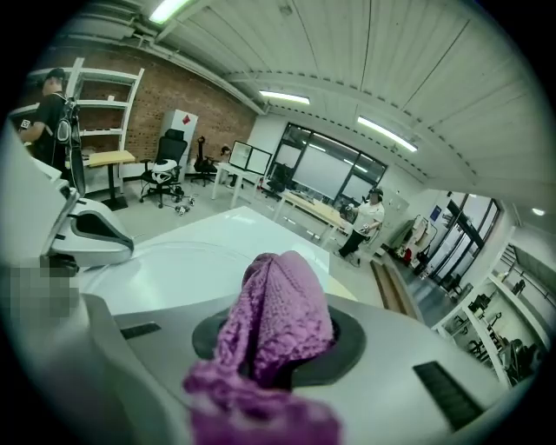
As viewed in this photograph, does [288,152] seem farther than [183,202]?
Yes

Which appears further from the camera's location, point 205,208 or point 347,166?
point 347,166

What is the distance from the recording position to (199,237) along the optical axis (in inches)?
9.07

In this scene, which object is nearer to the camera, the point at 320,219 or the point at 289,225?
the point at 289,225

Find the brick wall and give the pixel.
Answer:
(175, 96)

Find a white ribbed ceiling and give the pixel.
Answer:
(347, 53)

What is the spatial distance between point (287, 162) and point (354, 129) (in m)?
2.36

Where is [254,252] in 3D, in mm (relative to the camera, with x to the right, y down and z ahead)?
(-55, 60, 267)

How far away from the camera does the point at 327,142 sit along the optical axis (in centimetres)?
368.7

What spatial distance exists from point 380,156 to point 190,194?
198.28 inches

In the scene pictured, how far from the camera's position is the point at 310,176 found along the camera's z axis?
422.6 centimetres

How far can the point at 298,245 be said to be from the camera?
0.36 meters

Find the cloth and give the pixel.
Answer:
(278, 314)

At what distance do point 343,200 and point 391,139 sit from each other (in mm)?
2258

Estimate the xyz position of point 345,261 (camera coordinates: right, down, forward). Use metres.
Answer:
(1.385, 0.810, 2.617)

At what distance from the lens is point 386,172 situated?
3.12 m

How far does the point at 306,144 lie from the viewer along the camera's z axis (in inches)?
154.67

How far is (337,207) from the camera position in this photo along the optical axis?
4.18m

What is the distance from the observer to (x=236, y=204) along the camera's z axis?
9.149 feet

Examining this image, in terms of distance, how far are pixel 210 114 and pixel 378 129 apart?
3833mm
